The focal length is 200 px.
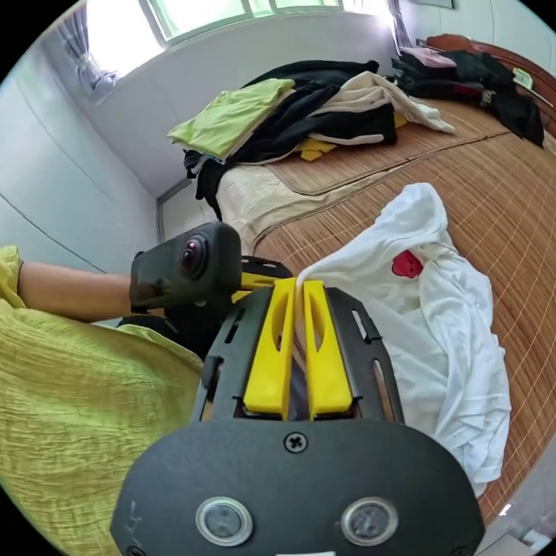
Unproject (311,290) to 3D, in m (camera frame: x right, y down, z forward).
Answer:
(0.018, 0.007, 0.108)

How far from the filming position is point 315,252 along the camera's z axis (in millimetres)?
346

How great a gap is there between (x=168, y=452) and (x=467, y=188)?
0.662 metres

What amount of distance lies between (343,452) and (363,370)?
0.032m

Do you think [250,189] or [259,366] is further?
[250,189]

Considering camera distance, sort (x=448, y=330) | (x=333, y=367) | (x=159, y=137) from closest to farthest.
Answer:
1. (x=333, y=367)
2. (x=448, y=330)
3. (x=159, y=137)

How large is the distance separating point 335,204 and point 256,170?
257 mm

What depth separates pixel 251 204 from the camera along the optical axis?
0.428 meters

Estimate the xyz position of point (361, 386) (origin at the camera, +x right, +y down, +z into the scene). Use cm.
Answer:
(2.8, 3.7, 5.9)

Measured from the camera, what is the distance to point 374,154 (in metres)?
0.468

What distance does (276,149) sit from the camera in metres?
0.518

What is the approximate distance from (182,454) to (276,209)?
41.4 centimetres

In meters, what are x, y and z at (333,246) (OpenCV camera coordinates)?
(0.099, -0.057, 0.350)

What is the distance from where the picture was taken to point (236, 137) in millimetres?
523

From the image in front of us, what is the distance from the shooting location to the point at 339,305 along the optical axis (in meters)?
0.094

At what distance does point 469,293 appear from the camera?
0.722 feet

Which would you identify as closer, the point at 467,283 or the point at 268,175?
the point at 467,283

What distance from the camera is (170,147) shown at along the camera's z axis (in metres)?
1.393

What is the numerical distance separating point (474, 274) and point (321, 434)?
14.04 inches

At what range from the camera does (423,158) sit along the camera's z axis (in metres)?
0.419

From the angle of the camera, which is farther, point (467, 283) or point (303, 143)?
point (303, 143)

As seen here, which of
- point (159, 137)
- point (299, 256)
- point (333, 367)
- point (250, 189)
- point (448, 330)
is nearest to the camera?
point (333, 367)

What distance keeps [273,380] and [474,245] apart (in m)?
0.468
